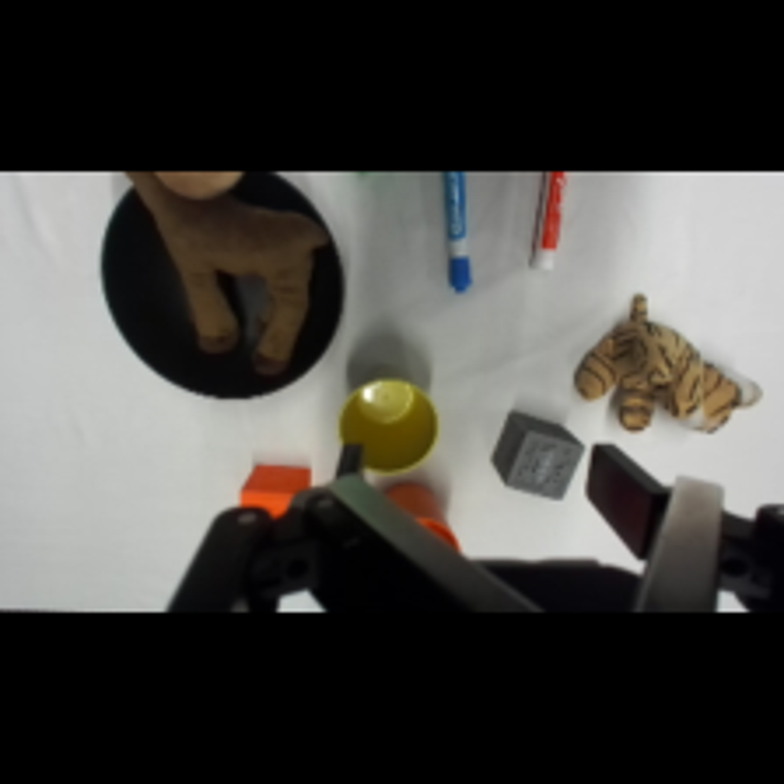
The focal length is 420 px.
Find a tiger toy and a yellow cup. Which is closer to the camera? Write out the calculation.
Tiger toy: pixel (663, 376), depth ≈ 37.1 cm
Yellow cup: pixel (390, 425), depth ≈ 40.9 cm
Comparison: 37.1 < 40.9
Closer: tiger toy
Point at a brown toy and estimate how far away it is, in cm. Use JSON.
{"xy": [236, 264], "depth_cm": 28.9}
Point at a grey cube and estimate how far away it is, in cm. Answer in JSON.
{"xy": [537, 456], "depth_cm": 37.8}
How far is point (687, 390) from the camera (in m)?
0.371
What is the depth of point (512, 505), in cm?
44.7
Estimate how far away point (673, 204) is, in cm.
36.9
